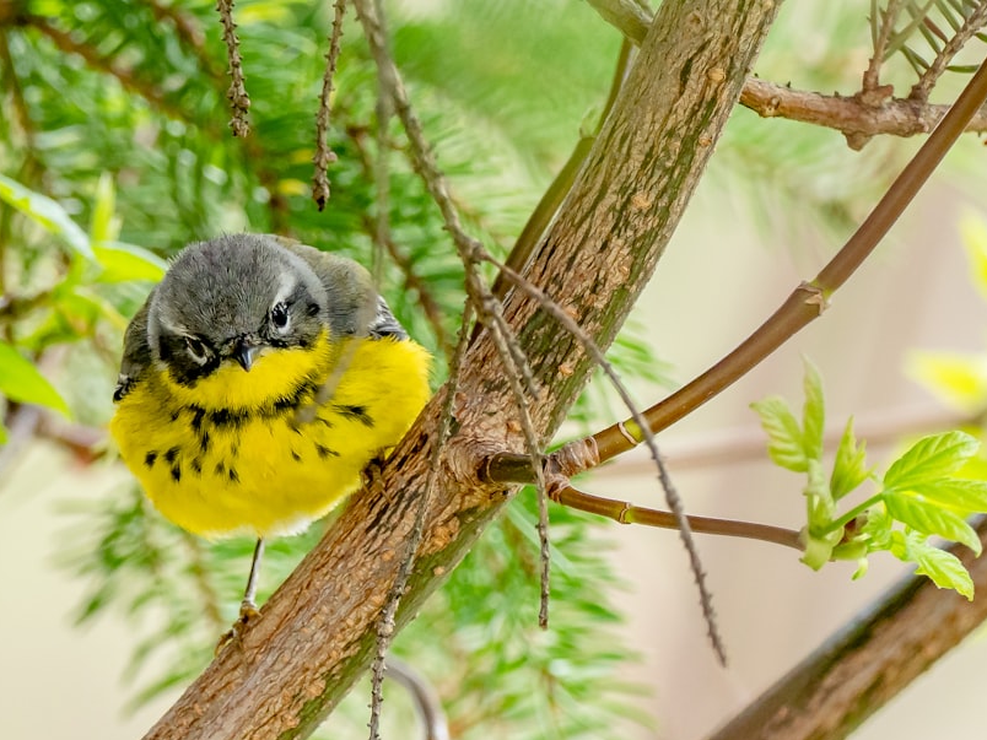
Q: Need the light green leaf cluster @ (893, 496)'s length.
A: roughly 1.8 in
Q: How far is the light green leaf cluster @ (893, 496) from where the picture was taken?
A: roughly 13.1 in
